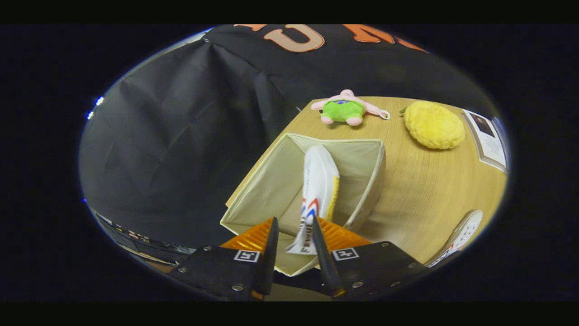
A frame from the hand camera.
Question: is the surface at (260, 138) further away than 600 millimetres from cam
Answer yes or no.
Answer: Yes.

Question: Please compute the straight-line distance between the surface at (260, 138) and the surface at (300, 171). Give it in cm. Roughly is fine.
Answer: Roughly 82 centimetres.

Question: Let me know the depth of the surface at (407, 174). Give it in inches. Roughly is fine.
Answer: Roughly 10 inches.

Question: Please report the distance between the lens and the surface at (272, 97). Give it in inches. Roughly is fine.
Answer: Roughly 38 inches.

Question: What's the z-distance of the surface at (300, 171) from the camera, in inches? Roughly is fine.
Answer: Roughly 15 inches.

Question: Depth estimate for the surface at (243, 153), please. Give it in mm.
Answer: Roughly 1031 millimetres.

